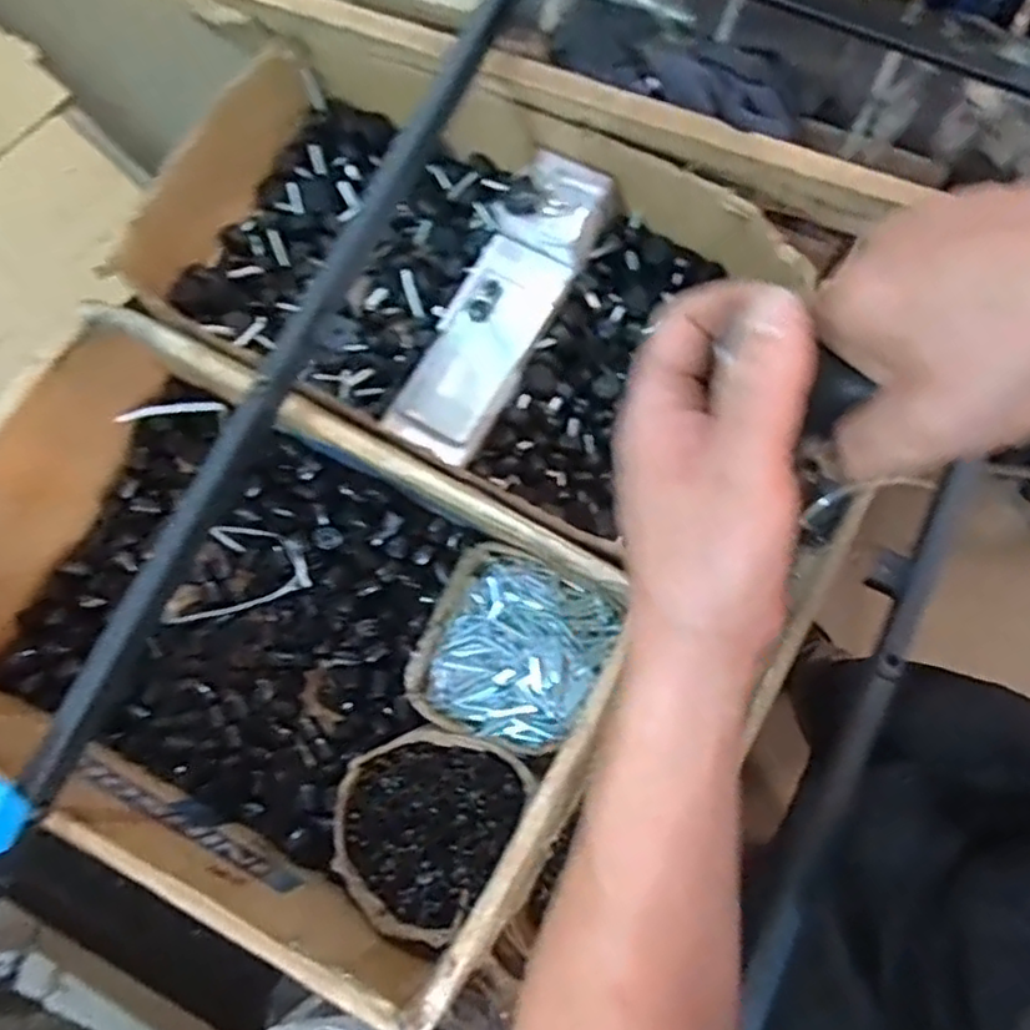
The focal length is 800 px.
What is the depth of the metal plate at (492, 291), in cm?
73.1
